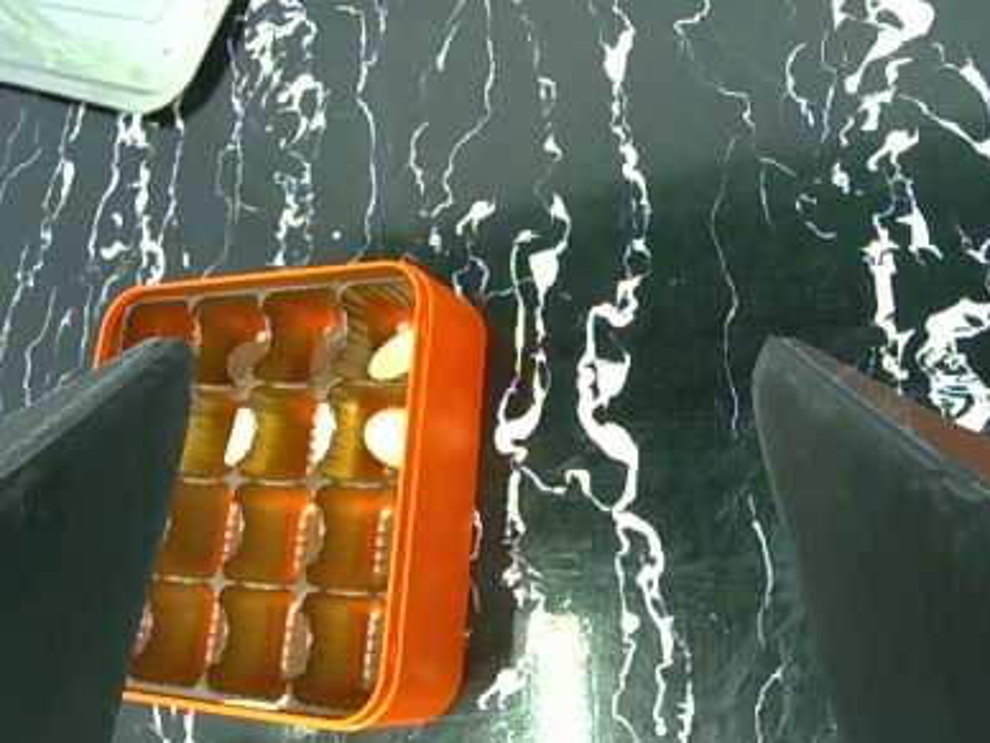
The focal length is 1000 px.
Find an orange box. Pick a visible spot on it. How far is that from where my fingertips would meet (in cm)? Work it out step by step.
Where the fingertips would meet: pixel (467, 366), depth ~ 14.9 cm
Orange box: pixel (307, 601), depth ~ 42.1 cm
Ahead = object depth - fingertip depth = 42.1 - 14.9 = 27.2 cm
Right of the fingertips ~ -7.1 cm
Down from the fingertips ~ 13.5 cm
Straight-line distance = sqrt(ahead**2 + right**2 + down**2) = sqrt(27.2**2 + (-7.1)**2 + 13.5**2) = 31.2 cm
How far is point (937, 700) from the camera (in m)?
0.09
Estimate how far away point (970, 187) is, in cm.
38.7
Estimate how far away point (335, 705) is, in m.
0.39
